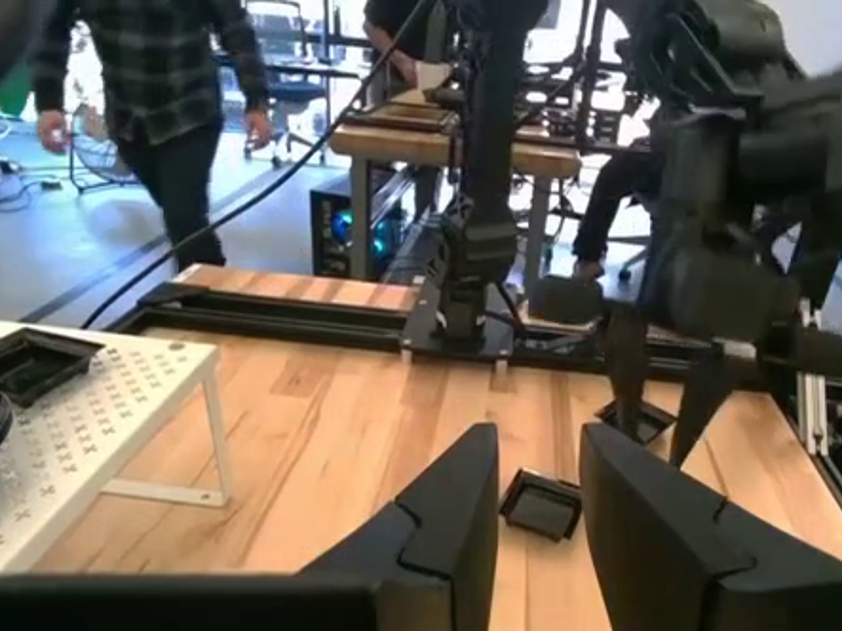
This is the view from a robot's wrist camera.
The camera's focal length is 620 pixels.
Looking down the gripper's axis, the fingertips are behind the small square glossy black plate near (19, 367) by 249 mm.
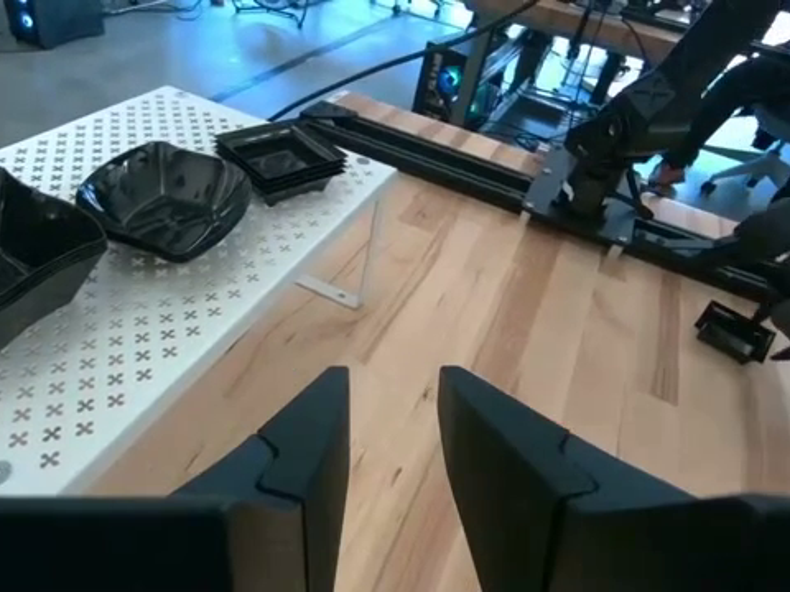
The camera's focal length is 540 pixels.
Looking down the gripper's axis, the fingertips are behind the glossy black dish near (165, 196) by 218 mm.
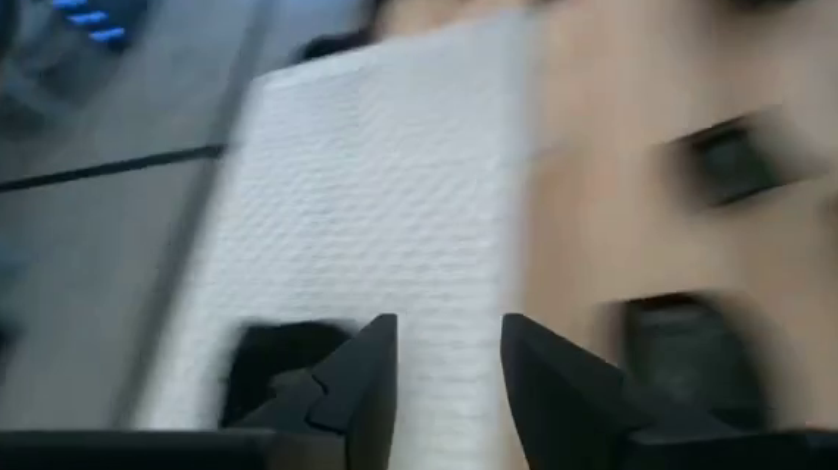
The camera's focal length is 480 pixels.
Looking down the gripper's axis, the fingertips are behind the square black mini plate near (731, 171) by 236 mm.
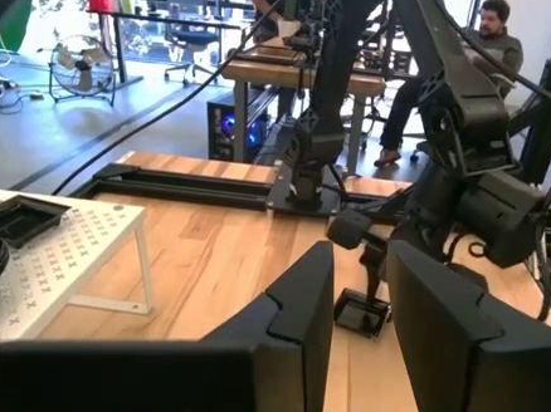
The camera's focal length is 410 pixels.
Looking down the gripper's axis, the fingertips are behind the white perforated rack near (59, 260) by 198 mm.
